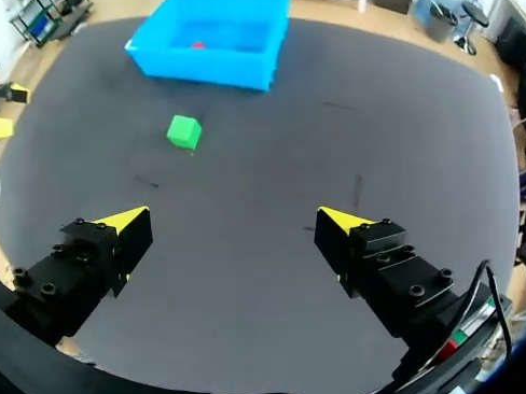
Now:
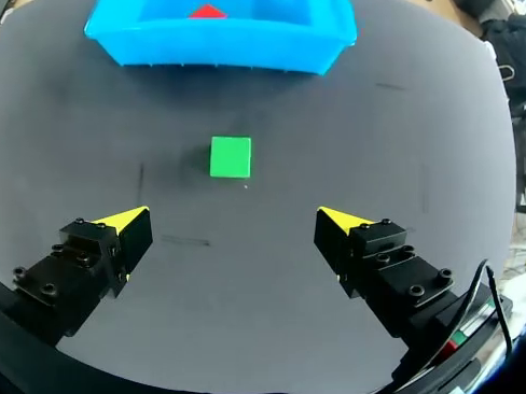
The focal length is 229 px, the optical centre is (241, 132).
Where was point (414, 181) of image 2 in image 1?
[343, 185]
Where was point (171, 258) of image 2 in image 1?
[136, 191]
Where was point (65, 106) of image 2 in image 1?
[110, 92]
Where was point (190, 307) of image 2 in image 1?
hidden
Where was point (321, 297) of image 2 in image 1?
[225, 259]
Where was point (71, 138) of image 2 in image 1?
[108, 111]
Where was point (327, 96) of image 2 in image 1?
[270, 105]
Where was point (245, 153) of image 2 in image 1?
[192, 126]
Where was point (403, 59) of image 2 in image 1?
[359, 84]
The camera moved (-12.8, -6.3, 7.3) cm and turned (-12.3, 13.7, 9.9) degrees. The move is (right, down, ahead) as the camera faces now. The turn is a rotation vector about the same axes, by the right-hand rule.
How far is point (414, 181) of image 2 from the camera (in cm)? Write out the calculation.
Match in image 1: (343, 185)
Lens distortion: too large to triangulate
Depth by eye: about 19.2 cm
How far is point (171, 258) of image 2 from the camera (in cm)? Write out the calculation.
Match in image 1: (136, 191)
Lens distortion: too large to triangulate
Depth by eye: about 17.5 cm
